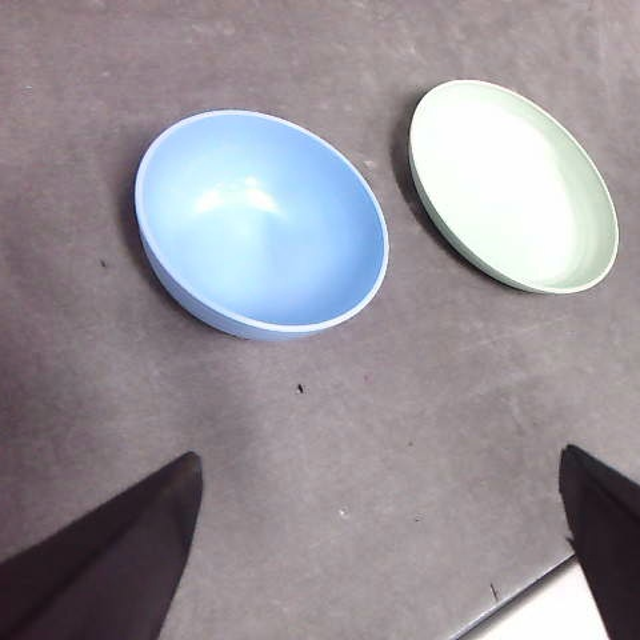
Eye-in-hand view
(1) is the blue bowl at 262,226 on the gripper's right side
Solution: No.
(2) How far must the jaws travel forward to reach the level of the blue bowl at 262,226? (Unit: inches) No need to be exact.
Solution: 10in.
